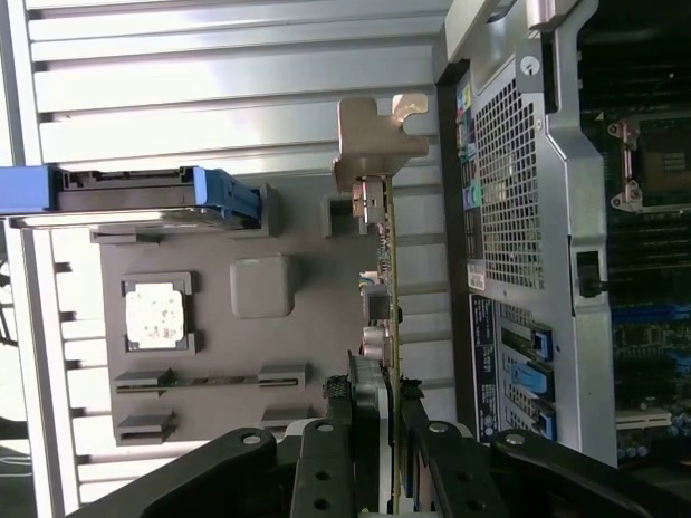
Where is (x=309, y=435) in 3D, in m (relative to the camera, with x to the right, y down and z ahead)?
(-0.008, 0.040, 0.100)

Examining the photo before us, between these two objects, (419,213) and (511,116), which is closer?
(511,116)

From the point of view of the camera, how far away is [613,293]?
0.338m

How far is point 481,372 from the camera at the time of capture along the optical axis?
1.120 ft

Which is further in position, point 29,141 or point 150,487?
point 29,141

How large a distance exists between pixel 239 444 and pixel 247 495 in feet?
0.034

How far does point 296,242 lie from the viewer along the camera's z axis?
1.151ft

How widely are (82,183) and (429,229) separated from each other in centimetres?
24.5

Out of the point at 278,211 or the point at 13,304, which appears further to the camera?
the point at 13,304

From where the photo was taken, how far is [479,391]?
1.123 feet

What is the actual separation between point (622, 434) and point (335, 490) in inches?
13.99

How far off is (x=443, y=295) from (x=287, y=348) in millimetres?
133

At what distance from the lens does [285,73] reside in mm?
351

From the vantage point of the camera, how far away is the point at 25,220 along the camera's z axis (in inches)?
8.04

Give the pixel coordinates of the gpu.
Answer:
(387, 260)

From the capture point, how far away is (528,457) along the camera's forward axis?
0.091 meters

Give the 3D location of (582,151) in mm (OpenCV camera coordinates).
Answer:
(103, -47, 190)

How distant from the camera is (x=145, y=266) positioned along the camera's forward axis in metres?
0.347
